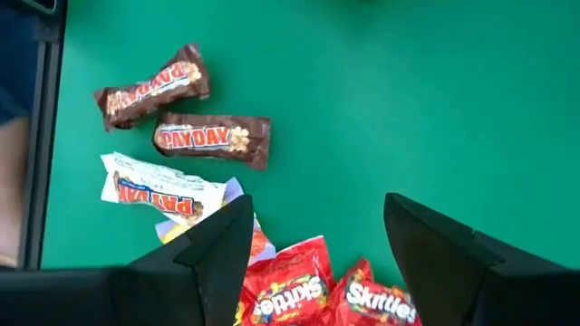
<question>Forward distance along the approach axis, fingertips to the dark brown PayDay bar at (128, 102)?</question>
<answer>5.0 inches</answer>
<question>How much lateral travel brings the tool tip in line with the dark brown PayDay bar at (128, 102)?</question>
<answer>5.2 inches left</answer>
